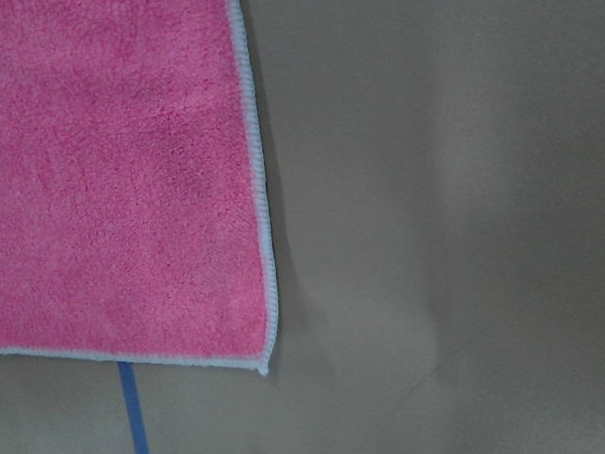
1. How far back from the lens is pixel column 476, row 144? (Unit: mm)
The camera is 170mm from pixel column 476, row 144.
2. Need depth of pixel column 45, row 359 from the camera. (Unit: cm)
Roughly 27.6cm from the viewpoint.
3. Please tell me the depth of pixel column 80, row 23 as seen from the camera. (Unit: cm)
It's roughly 21.5cm from the lens.
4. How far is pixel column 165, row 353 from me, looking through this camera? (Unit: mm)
About 240mm.
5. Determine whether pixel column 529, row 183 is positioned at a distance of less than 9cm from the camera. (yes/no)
No
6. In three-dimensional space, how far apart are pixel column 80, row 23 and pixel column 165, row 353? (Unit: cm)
The distance is about 16.8cm.
